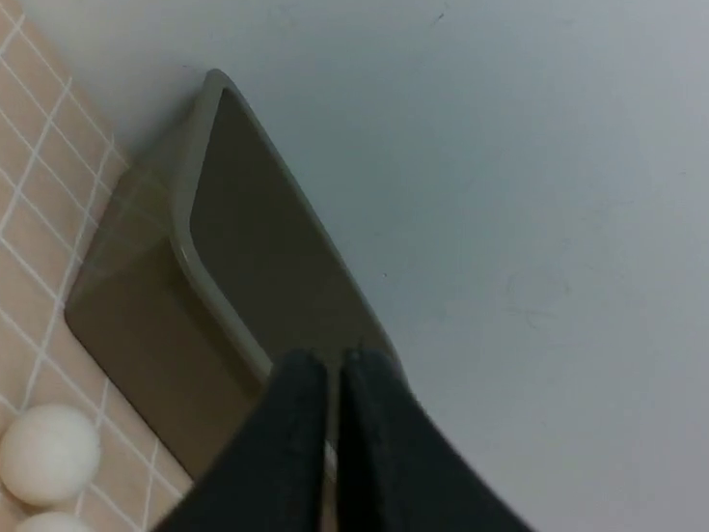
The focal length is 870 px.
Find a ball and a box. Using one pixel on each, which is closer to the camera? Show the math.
Ball: pixel (47, 454), depth ~ 34.4 cm
Box: pixel (150, 291), depth ~ 42.2 cm
Depths: 34.4 < 42.2
Answer: ball
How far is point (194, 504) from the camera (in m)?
0.079
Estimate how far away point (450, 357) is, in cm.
72.4
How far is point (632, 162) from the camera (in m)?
0.633
